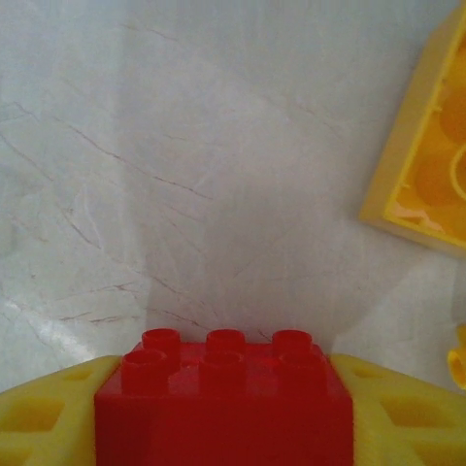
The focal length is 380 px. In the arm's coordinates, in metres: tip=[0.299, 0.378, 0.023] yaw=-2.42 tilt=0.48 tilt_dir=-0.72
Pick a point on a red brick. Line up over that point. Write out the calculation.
Red brick: at (226, 389)
Where the gripper would land: (221, 378)
Offset right in the image ~ 0.002 m
Offset up in the image ~ 0.007 m, ignoring height (the point only appears below the landing spot because of the viewpoint)
Image right, in the arm's axes = (cos(yaw), sin(yaw)) = (cos(-2.42), sin(-2.42)) = (-0.751, -0.661)
Image up, in the arm's axes = (-sin(yaw), cos(yaw)) = (0.661, -0.751)
Move = offset right * image right + offset up * image up = 0.002 * (-0.751, -0.661) + 0.007 * (0.661, -0.751) = (0.003, -0.007) m
New position = tip + move = (0.299, 0.378) + (0.003, -0.007) = (0.302, 0.371) m
Distance to move = sqrt(0.003**2 + (-0.007)**2) = 0.008 m
Lined up to begin with (within 0.02 m)? 0.008 < 0.02, so yes
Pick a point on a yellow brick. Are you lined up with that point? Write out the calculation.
Yellow brick: at (463, 146)
Where the gripper would land: (221, 378)
Offset right in the image ~ 0.050 m
Offset up in the image ~ 0.052 m
Image right, in the arm's axes = (cos(yaw), sin(yaw)) = (cos(-2.42), sin(-2.42)) = (-0.751, -0.661)
Image up, in the arm's axes = (-sin(yaw), cos(yaw)) = (0.661, -0.751)
Move = offset right * image right + offset up * image up = 0.050 * (-0.751, -0.661) + 0.052 * (0.661, -0.751) = (-0.003, -0.072) m
New position = tip + move = (0.299, 0.378) + (-0.003, -0.072) = (0.296, 0.306) m
Distance to move = sqrt((-0.003)**2 + (-0.072)**2) = 0.072 m
Lined up (within 0.02 m)? 0.072 >= 0.02, so no
